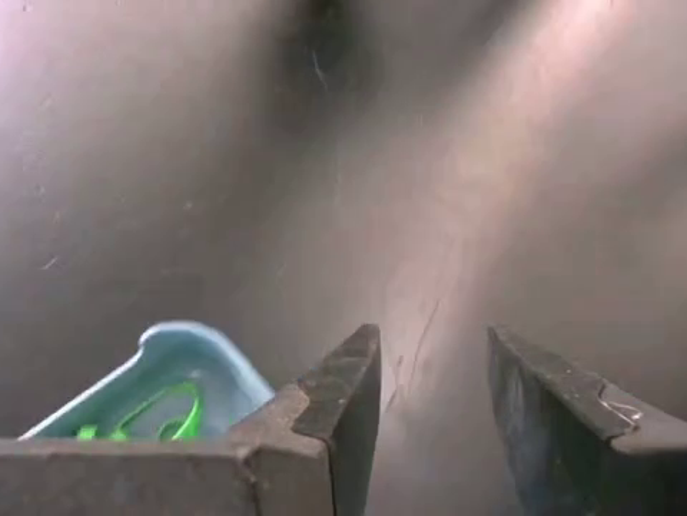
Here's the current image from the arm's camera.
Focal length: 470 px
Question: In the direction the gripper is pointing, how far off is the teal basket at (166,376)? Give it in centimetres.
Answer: 9.2 cm.

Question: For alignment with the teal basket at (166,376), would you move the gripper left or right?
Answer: Left.

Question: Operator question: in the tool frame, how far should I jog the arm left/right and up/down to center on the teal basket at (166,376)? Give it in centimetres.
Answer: Left 11.9 cm, down 7.1 cm.

